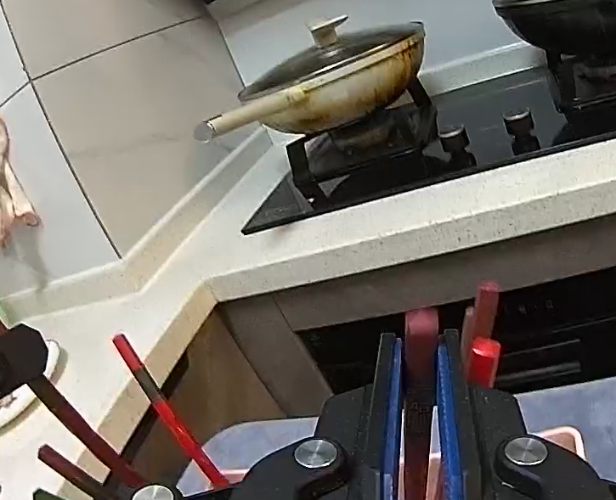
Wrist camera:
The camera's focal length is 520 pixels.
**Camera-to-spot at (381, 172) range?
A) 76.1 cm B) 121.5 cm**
A

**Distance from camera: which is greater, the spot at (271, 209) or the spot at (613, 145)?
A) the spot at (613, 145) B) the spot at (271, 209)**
B

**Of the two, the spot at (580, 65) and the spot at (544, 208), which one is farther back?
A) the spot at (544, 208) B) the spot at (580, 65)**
B

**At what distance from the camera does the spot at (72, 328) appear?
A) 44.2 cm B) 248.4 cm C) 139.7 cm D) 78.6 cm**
D

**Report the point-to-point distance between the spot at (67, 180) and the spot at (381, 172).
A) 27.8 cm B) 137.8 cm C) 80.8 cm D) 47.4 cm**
D

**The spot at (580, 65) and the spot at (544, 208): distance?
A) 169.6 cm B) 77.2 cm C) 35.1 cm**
C

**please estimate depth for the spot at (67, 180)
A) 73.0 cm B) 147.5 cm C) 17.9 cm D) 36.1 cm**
A

